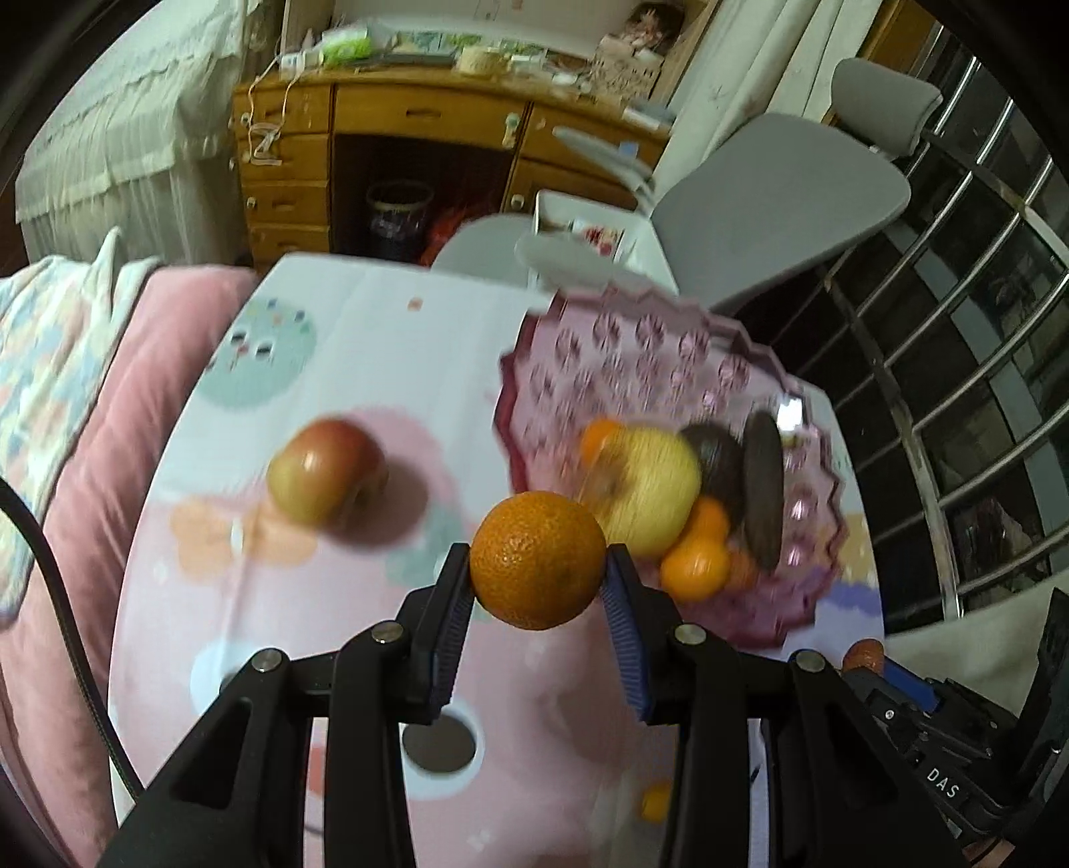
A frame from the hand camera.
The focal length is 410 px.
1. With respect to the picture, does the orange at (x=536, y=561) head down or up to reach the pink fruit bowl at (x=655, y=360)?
Up.
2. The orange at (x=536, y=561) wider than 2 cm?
Yes.
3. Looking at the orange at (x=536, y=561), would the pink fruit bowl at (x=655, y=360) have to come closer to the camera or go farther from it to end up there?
Closer.
